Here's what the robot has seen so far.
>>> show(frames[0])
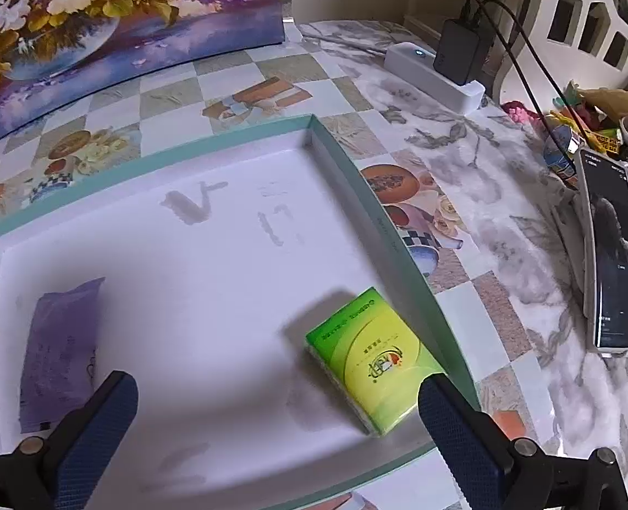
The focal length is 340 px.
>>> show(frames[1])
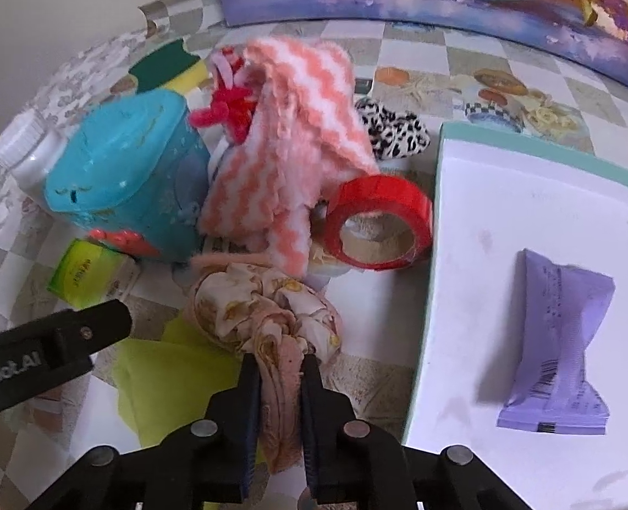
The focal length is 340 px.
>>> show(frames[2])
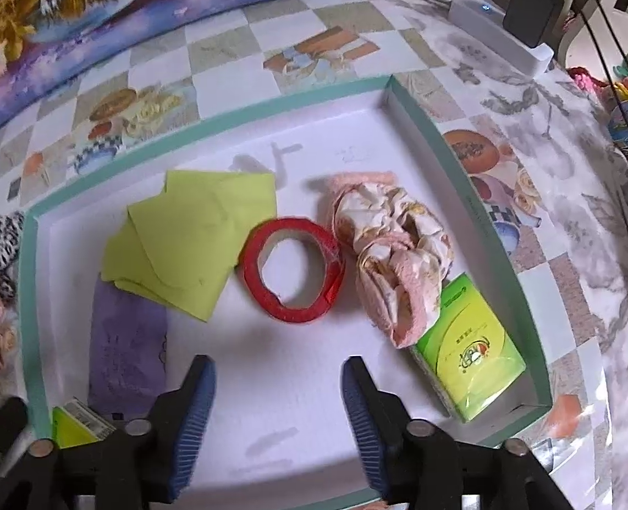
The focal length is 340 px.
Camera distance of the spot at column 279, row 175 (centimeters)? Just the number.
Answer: 21.5
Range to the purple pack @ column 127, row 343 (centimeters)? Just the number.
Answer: 15.8
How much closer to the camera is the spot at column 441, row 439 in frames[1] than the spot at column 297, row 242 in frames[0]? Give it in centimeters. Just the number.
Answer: 8.0
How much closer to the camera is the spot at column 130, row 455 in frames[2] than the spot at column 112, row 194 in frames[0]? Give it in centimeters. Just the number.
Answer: 16.4
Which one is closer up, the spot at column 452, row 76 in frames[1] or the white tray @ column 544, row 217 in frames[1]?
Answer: white tray @ column 544, row 217 in frames[1]
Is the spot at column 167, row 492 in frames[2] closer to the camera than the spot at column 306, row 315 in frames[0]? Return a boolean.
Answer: true
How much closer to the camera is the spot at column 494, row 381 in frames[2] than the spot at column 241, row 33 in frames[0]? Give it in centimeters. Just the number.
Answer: 20.4
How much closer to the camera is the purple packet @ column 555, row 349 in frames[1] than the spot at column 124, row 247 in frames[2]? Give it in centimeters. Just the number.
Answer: 5.4
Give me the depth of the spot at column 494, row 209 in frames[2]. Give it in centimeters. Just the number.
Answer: 20.4
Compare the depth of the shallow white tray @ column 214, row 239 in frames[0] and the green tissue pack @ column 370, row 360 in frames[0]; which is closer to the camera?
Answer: green tissue pack
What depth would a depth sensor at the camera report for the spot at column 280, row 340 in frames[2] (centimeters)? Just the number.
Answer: 17.8
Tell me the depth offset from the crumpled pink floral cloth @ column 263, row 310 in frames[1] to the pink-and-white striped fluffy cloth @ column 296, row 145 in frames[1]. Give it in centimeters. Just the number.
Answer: 2.5
